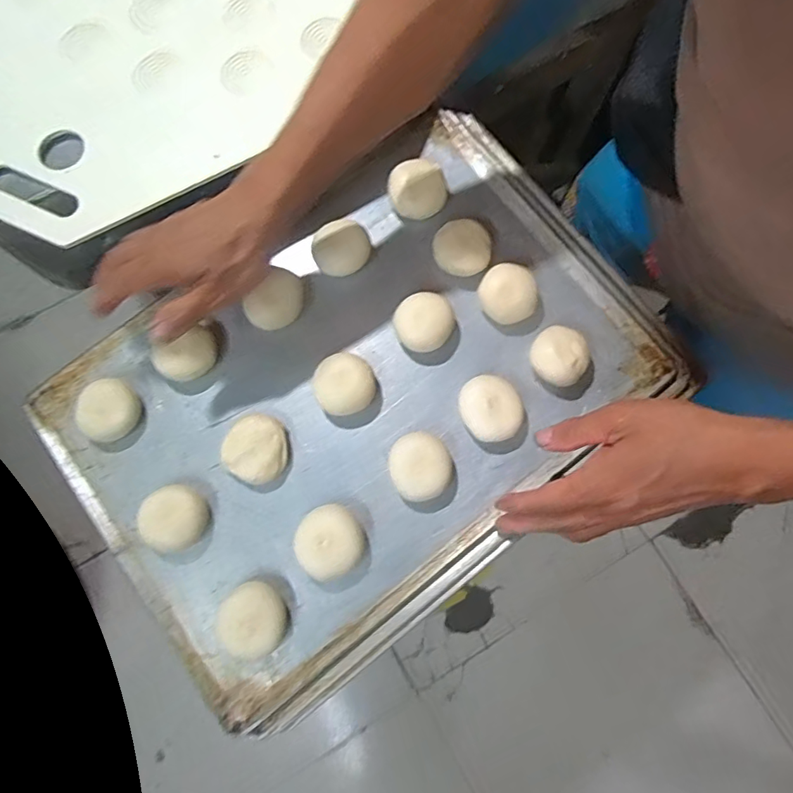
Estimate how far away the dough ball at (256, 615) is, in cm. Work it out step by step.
Edge pixels: (252, 580), (252, 660)
Actual span: about 6.0 cm
Span in the image = 660 - 580 = 80 px
Focal length: about 500 px
Depth = focal length * actual span / span in the image = 500 * 6.0 / 80 = 37.5 cm
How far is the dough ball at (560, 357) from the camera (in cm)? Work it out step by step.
Edge pixels: (560, 325), (560, 388)
Actual span: about 5.2 cm
Span in the image = 388 - 325 = 63 px
Depth = focal length * actual span / span in the image = 500 * 5.2 / 63 = 41.3 cm
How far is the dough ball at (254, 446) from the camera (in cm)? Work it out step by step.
Edge pixels: (254, 413), (254, 486)
Actual span: about 6.0 cm
Span in the image = 486 - 413 = 73 px
Depth = focal length * actual span / span in the image = 500 * 6.0 / 73 = 41.1 cm
